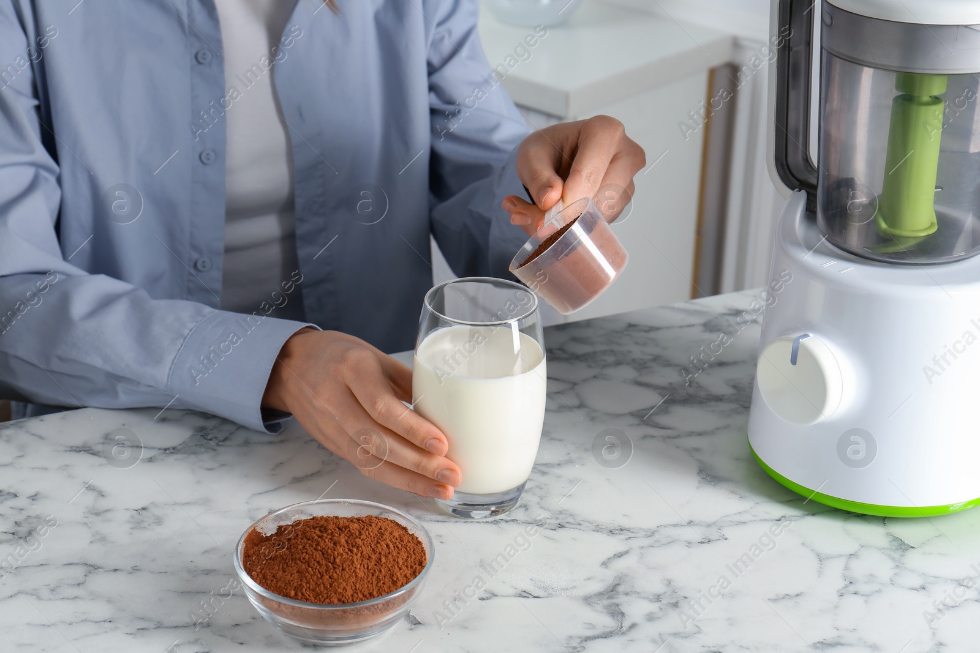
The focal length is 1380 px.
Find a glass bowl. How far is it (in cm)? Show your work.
Position in the image: (341, 613)
Edges: (245, 592), (427, 572)
Apparent size = √((427 - 245)² + (592 - 572)²) = 183 px
Physical size ≈ 9.4 cm
Distance from the camera = focal length × physical size / apparent size = 1380 × 9.4 / 183 = 70.9 cm
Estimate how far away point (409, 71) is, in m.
1.142
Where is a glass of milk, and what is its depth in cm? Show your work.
Position in the image: (482, 387)
Edges: (474, 277), (492, 516)
Apparent size = √((492 - 474)² + (516 - 277)²) = 240 px
Physical size ≈ 13.7 cm
Distance from the camera = focal length × physical size / apparent size = 1380 × 13.7 / 240 = 78.8 cm
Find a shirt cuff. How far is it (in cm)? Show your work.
Position in the image: (231, 367)
Edges: (198, 408), (272, 318)
Apparent size = √((272 - 198)² + (408 - 318)²) = 117 px
Physical size ≈ 7.4 cm
Distance from the camera = focal length × physical size / apparent size = 1380 × 7.4 / 117 = 87.3 cm
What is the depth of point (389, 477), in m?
0.814
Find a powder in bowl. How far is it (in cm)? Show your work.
Position in the image: (334, 558)
Edges: (242, 560), (424, 556)
Apparent size = √((424 - 242)² + (560 - 556)²) = 182 px
Physical size ≈ 9.6 cm
Distance from the camera = focal length × physical size / apparent size = 1380 × 9.6 / 182 = 72.8 cm
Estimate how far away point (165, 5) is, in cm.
102.7
